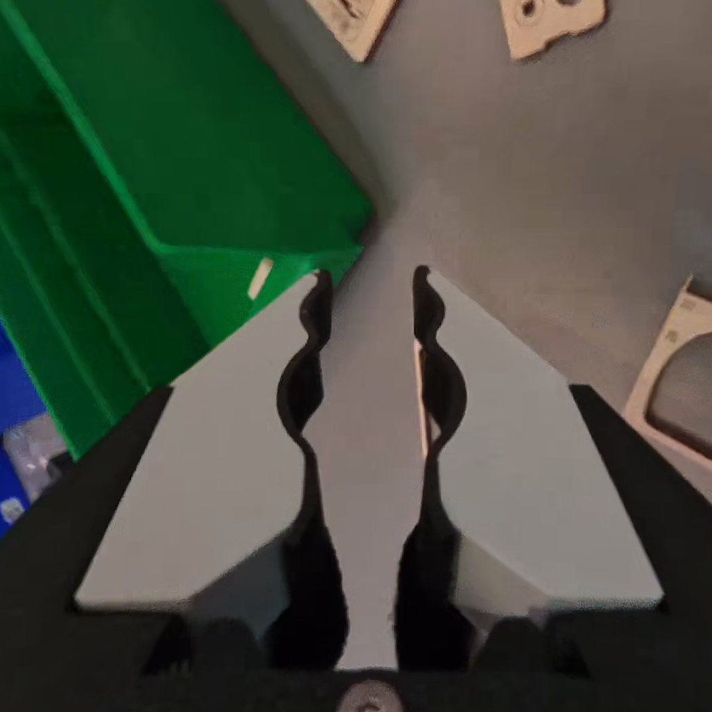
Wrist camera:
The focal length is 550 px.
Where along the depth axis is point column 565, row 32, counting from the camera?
15.1 cm

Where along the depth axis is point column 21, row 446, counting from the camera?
94.4 cm

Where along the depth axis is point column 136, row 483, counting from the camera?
8.0 cm

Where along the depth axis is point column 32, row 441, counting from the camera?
88.6 cm

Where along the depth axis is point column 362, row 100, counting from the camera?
21.6 cm

